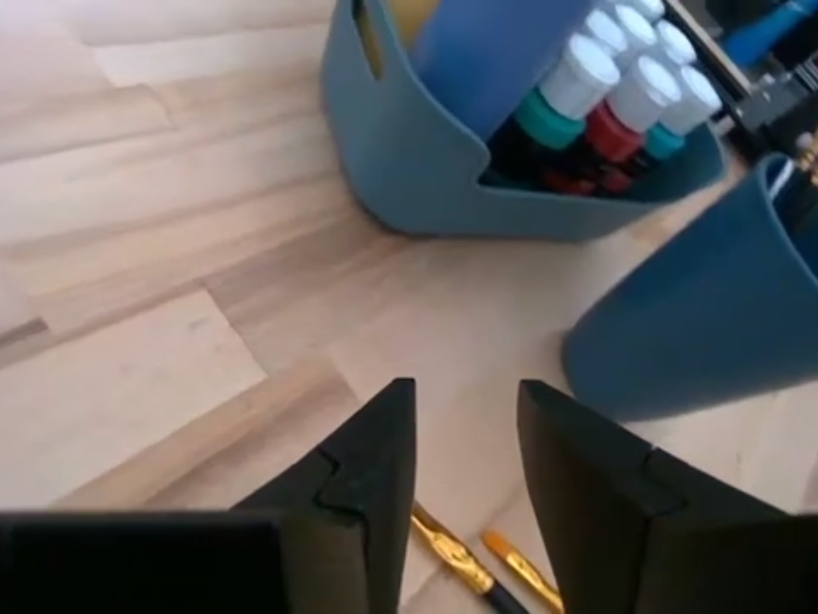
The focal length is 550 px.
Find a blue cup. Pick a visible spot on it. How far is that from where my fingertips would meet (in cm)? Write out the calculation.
Where the fingertips would meet: pixel (471, 408), depth ≈ 11.0 cm
Blue cup: pixel (759, 309), depth ≈ 19.2 cm
Ahead = object depth - fingertip depth = 19.2 - 11.0 = 8.2 cm
Right of the fingertips ≈ 10.9 cm
Down from the fingertips ≈ -2.0 cm
Straight-line distance = sqrt(ahead^2 + right^2 + down^2) = sqrt(8.2^2 + 10.9^2 + (-2.0)^2) = 13.8 cm
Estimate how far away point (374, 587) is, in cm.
6.6
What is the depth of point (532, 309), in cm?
29.4
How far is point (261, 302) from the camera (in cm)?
21.8
